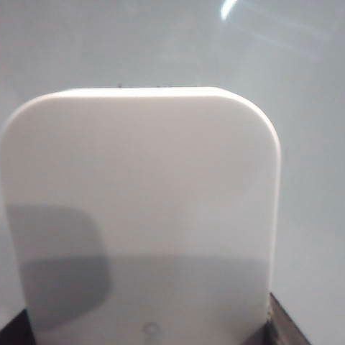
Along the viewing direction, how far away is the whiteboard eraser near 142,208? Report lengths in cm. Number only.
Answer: 8
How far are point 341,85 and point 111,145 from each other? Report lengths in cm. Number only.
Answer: 28
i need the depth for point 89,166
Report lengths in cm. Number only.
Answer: 8
